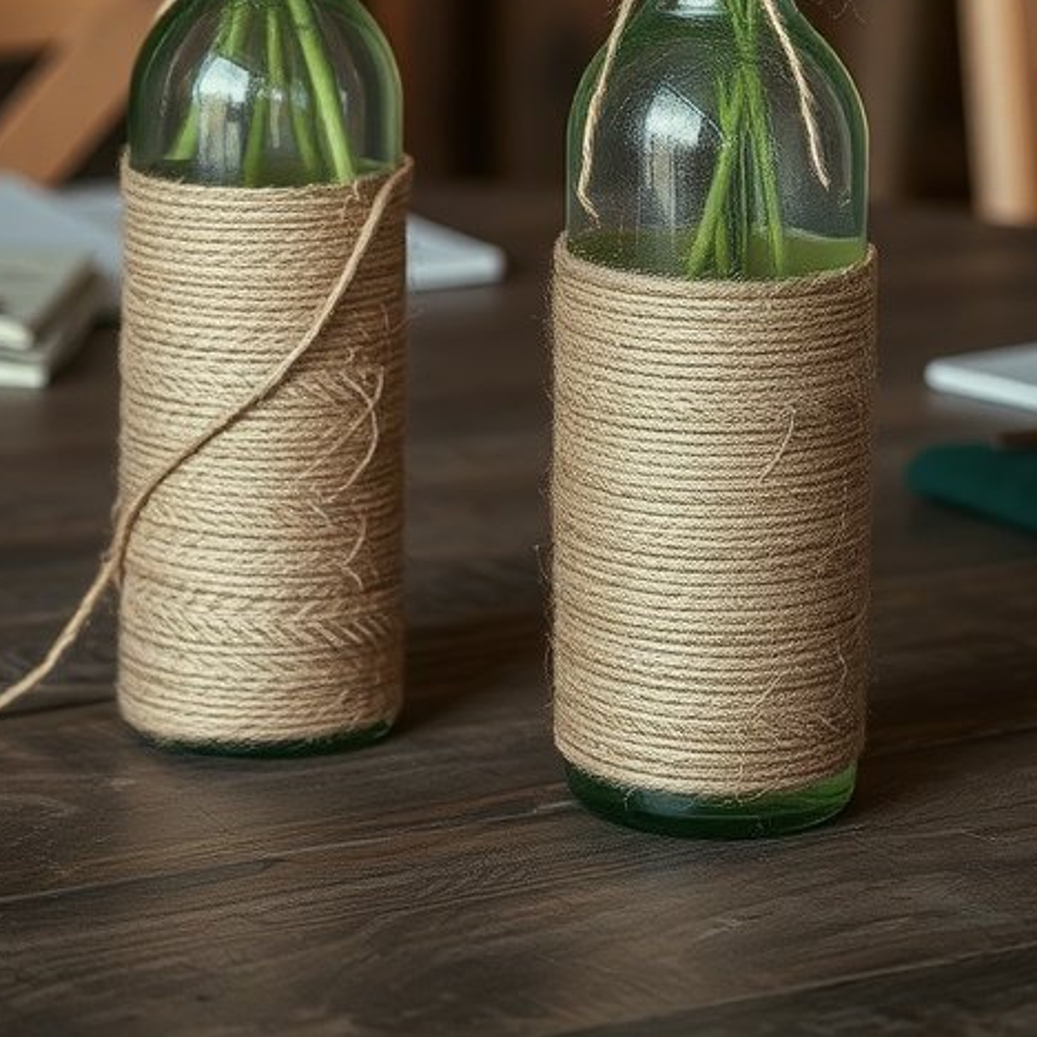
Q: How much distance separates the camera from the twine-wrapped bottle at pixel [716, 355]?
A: 1.39 m
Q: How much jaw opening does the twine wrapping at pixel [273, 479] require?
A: 0.08 m
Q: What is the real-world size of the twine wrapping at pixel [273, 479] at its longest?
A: 0.16 m
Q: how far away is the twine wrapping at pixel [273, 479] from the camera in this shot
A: 1.47 m
